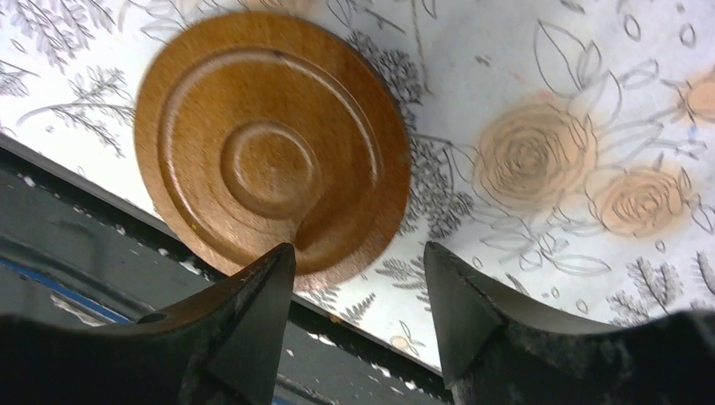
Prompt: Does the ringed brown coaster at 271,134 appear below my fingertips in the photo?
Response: no

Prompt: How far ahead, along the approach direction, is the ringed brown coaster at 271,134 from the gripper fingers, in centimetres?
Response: around 2.8 cm

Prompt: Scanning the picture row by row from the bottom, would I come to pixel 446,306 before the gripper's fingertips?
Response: yes

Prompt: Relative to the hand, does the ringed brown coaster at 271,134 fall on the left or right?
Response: left

